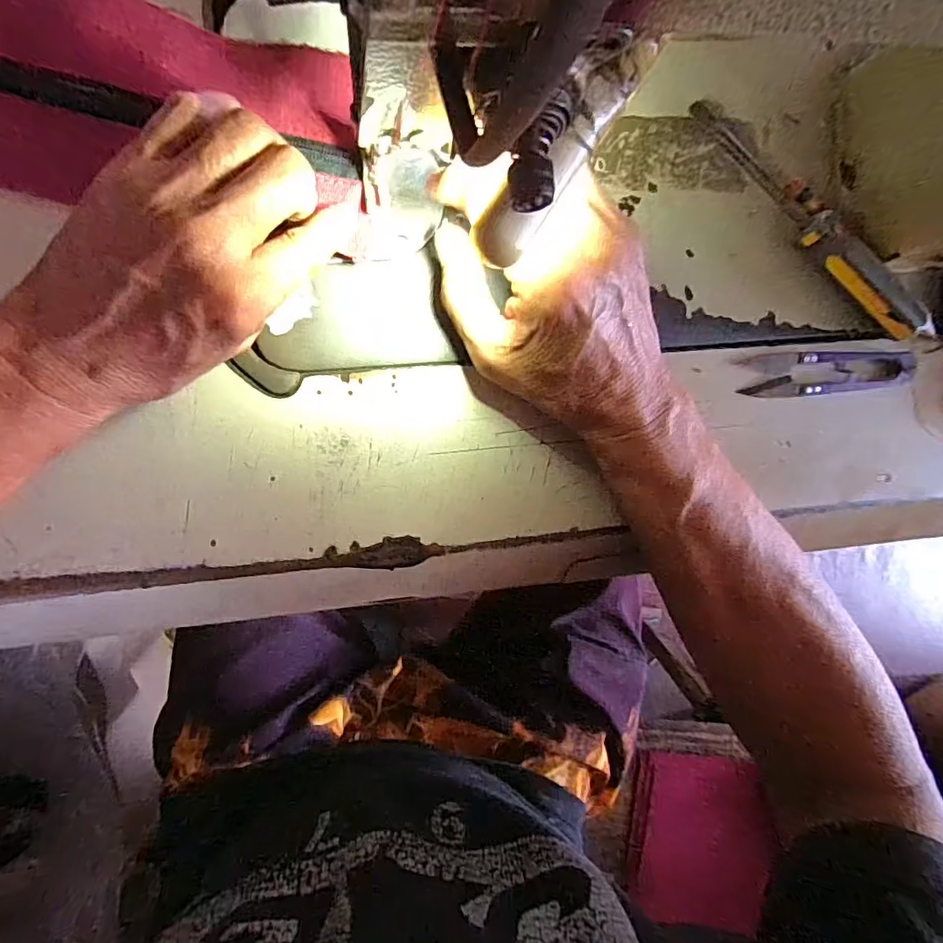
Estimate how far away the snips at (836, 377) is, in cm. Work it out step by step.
Edges: (735, 363), (914, 354)
Actual span ≈ 9.9 cm
Span in the image = √((914 - 735)² + (363 - 354)²) = 179 px
Focal length ≈ 530 px
Distance from the camera = focal length · actual span / span in the image = 530 · 9.9 / 179 = 29.3 cm
